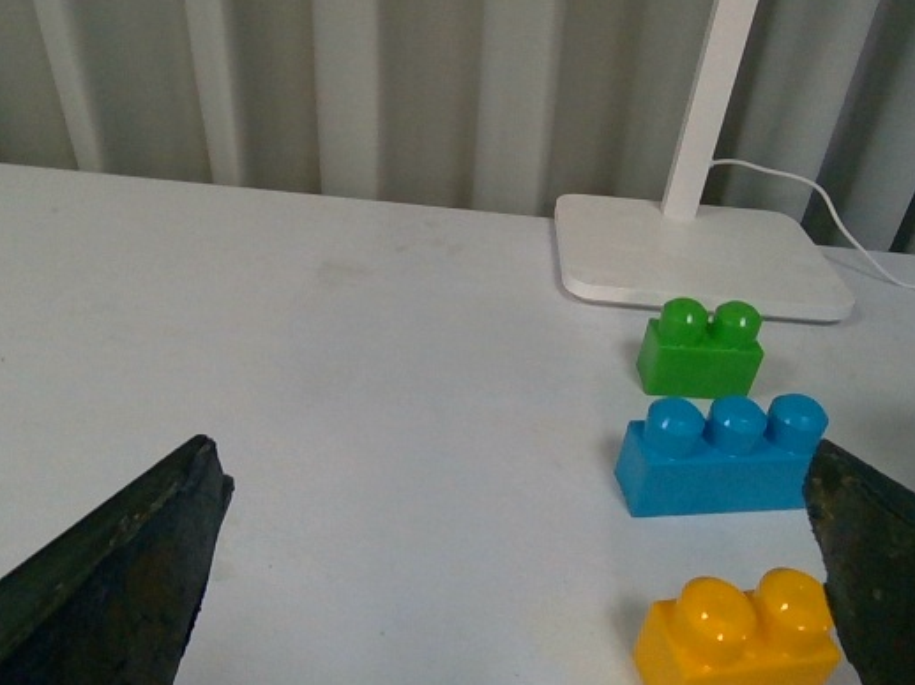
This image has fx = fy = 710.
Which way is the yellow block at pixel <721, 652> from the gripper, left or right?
Pretty sure it's right.
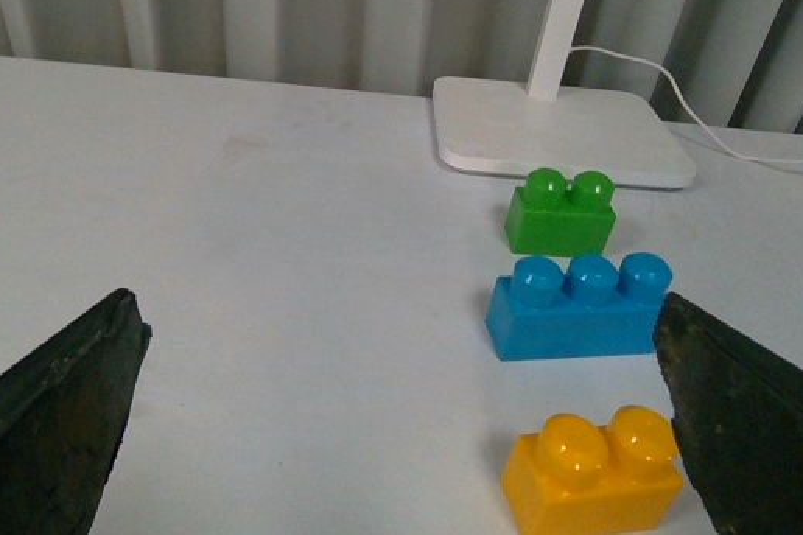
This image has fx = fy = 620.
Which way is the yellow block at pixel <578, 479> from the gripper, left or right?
Pretty sure it's right.
